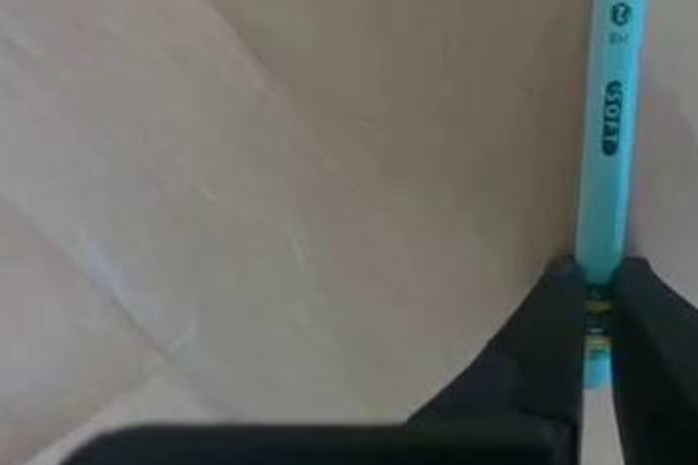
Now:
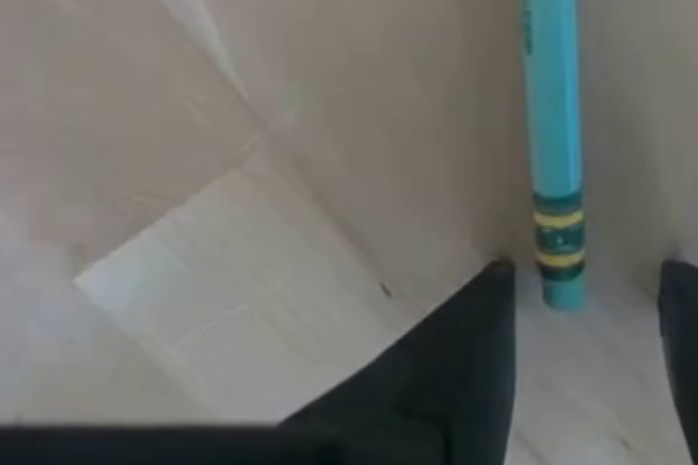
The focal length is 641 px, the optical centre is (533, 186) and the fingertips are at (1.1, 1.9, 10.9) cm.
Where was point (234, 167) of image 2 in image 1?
[136, 387]
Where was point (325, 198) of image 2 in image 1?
[225, 405]
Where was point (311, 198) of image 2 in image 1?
[211, 406]
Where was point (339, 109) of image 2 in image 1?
[233, 329]
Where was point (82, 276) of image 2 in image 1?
out of view
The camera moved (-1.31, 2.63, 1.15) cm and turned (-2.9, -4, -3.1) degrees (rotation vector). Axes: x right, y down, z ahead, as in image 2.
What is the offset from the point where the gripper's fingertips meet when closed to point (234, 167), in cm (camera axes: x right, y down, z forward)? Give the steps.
In image 1: (136, 387)
Lens distortion: small
Without the rotation = (136, 387) rotated by (2.9, 4, 3.1) degrees = (191, 325)
Parallax in y = 325 − 167 = 158 px
Pixels from centre = 325 − 186 = 139 px
Depth = (focal length × move down − pixels from centre × move ahead) ÷ parallax = (641 × 2.63 − 139 × 1.15) ÷ 158 = (1685.83 − 159.85) ÷ 158 = 1525.98 ÷ 158 = 9.7 cm
Right of the camera = (x − centre x) × depth ÷ focal length = (234 − 533) × 9.7 ÷ 641 = -4.5 cm
Down from the camera = (y − centre y) × depth ÷ focal length = (167 − 186) × 9.7 ÷ 641 = -0.3 cm
From the fingertips = (right, down, depth) − fingertips = (-4.5, -0.3, 9.7) − (1.1, 1.9, 10.9) = (-5.6, -2.2, -1.2) cm
Between the fingers? no
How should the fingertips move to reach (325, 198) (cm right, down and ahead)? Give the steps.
In image 1: (225, 405)
Lens distortion: small
Without the rotation = (225, 405) rotated by (2.9, 4, 3.1) degrees = (273, 348)
Parallax in y = 348 − 198 = 150 px
Pixels from centre = 348 − 186 = 162 px
Depth = (focal length × move down − pixels from centre × move ahead) ÷ parallax = (641 × 2.63 − 162 × 1.15) ÷ 150 = (1685.83 − 186.3) ÷ 150 = 1499.53 ÷ 150 = 10.0 cm
Right of the camera = (x − centre x) × depth ÷ focal length = (325 − 533) × 10.0 ÷ 641 = -3.2 cm
Down from the camera = (y − centre y) × depth ÷ focal length = (198 − 186) × 10.0 ÷ 641 = 0.2 cm
From the fingertips = (right, down, depth) − fingertips = (-3.2, 0.2, 10.0) − (1.1, 1.9, 10.9) = (-4.3, -1.7, -0.9) cm
Between the fingers? no
